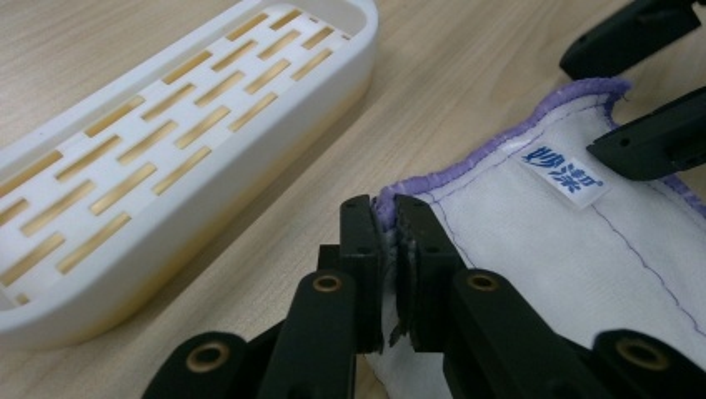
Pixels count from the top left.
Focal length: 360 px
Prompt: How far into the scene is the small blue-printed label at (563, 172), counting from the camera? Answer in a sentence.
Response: Relative to the camera, the small blue-printed label at (563, 172) sits at a depth of 4.0 in.

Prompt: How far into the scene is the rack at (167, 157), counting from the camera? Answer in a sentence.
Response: Relative to the camera, the rack at (167, 157) sits at a depth of 4.6 in.

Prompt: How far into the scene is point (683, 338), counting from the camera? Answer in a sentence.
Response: Relative to the camera, point (683, 338) sits at a depth of 3.3 in.

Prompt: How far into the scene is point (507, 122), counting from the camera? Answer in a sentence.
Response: Relative to the camera, point (507, 122) sits at a depth of 5.7 in.

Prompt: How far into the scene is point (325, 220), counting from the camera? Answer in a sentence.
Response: Relative to the camera, point (325, 220) sits at a depth of 4.7 in.

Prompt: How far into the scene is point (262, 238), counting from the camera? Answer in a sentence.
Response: Relative to the camera, point (262, 238) sits at a depth of 4.6 in.

